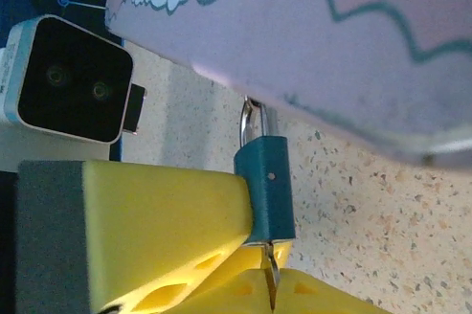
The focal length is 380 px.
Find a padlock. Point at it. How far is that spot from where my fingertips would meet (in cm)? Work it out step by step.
Where the fingertips would meet: at (273, 290), depth ≈ 9.3 cm
Padlock: at (266, 186), depth ≈ 9.0 cm
Ahead = object depth − fingertip depth = 9.0 − 9.3 = -0.3 cm
Right of the fingertips ≈ -0.2 cm
Down from the fingertips ≈ -2.6 cm
Distance = √(ahead² + right² + down²) = √((-0.3)² + (-0.2)² + (-2.6)²) = 2.6 cm
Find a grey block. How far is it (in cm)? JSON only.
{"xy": [51, 253], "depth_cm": 8.7}
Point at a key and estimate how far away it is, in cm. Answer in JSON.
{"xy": [272, 272], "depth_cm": 8.8}
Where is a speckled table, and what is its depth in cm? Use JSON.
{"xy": [419, 234], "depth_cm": 12.7}
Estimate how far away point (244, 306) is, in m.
0.072
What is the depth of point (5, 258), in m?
0.110
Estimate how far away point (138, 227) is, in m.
0.081
